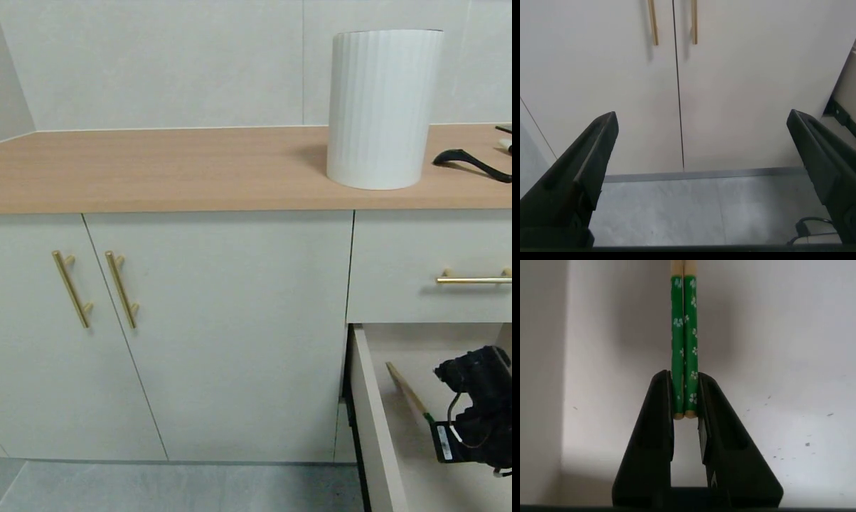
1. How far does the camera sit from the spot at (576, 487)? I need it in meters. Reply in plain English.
I'd estimate 0.210 m.
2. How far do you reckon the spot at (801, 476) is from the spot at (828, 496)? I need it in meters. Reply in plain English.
That's roughly 0.031 m.
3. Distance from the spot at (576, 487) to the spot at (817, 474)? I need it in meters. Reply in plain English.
They're about 0.220 m apart.
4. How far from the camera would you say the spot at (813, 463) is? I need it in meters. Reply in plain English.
I'd say 0.204 m.
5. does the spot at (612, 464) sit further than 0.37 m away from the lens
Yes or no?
No
